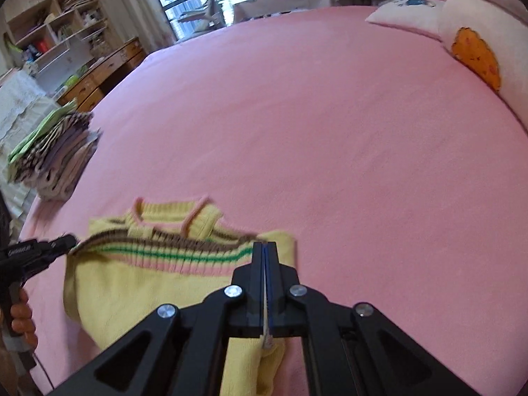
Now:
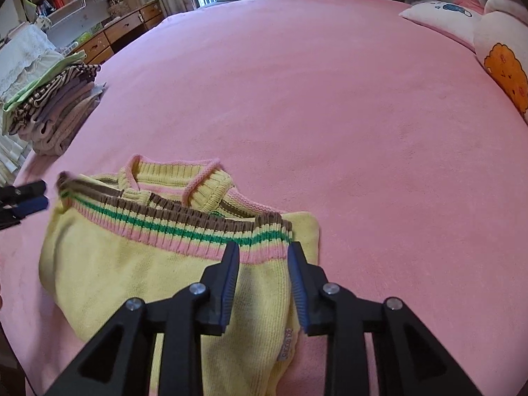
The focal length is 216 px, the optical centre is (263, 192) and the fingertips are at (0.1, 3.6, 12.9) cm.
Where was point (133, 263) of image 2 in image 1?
[146, 286]
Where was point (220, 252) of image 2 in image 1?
[214, 269]
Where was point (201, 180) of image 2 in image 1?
[194, 214]
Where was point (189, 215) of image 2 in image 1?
[188, 243]
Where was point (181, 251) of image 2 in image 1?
[184, 271]
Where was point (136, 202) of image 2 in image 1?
[141, 236]
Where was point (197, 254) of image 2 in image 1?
[196, 272]
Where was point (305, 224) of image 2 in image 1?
[280, 239]
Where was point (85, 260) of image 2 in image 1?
[104, 291]
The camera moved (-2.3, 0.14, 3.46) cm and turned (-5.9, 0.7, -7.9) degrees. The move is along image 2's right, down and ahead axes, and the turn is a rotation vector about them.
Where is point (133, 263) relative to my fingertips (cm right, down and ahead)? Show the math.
Match in image 1: (146, 286)
Lens distortion: too large to triangulate
Depth ~ 15.4 cm
Right of the camera ~ -11.2 cm
Down from the camera ~ 6.1 cm
Offset = (right, down, depth) - fingertips = (-11.2, 6.1, 15.4) - (0.1, 3.6, 12.9) = (-11.3, 2.5, 2.5) cm
If I closed now, would that point be between the fingertips? no
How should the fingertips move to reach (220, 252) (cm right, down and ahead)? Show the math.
Match in image 1: (214, 269)
Lens distortion: too large to triangulate
Depth ~ 15.5 cm
Right of the camera ~ -3.2 cm
Down from the camera ~ 4.5 cm
Offset = (right, down, depth) - fingertips = (-3.2, 4.5, 15.5) - (0.1, 3.6, 12.9) = (-3.3, 0.9, 2.6) cm
If I closed now, would that point be between the fingertips? no
